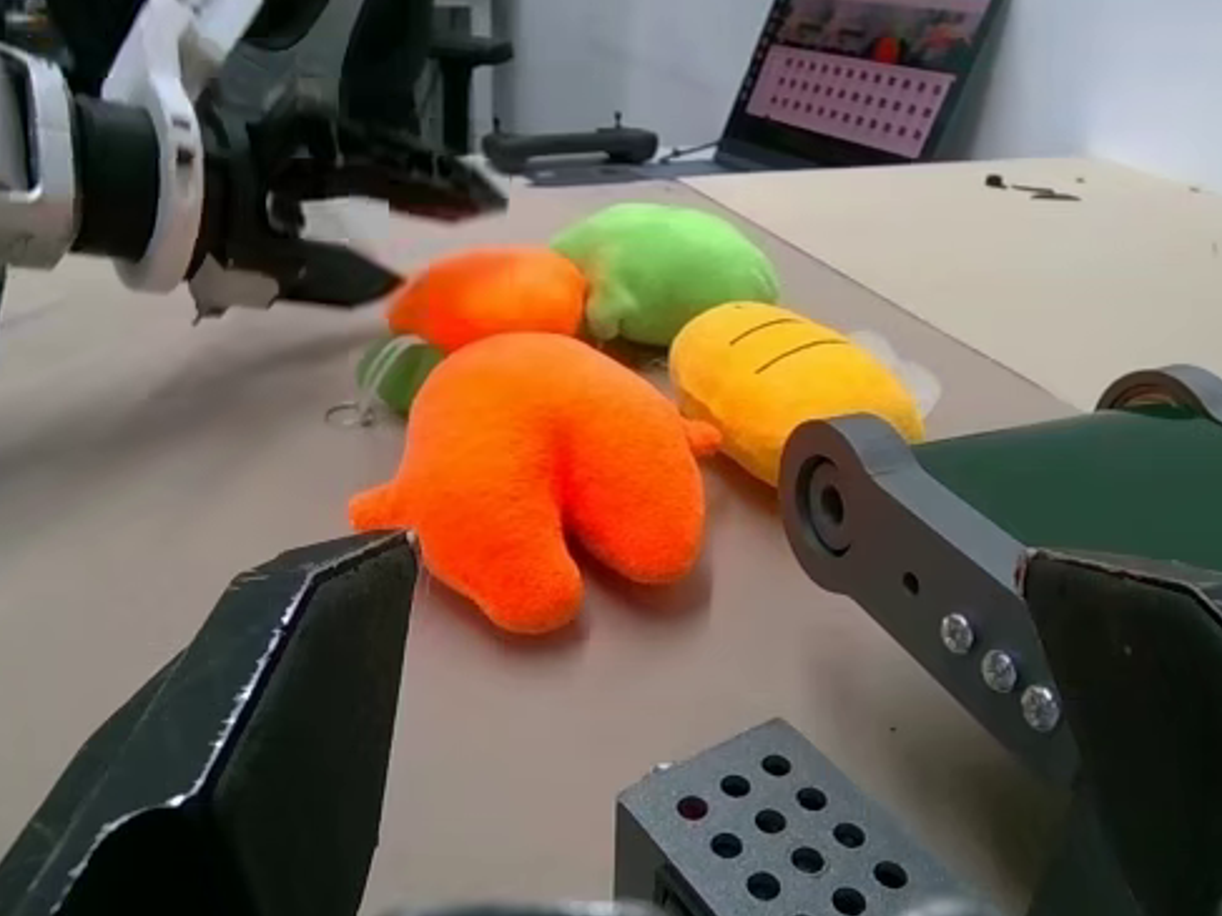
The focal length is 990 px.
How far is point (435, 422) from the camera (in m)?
0.282
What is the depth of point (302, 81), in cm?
34.8
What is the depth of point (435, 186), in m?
0.394
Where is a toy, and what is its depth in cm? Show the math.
Location: (488, 294)
Endpoints: (386, 309), (588, 285)
Apparent span = sqrt((588 - 386)^2 + (309 - 285)^2) = 203 px
Real span: about 8.1 cm
Distance from the camera = focal length * real span / apparent span = 990 * 8.1 / 203 = 39.5 cm
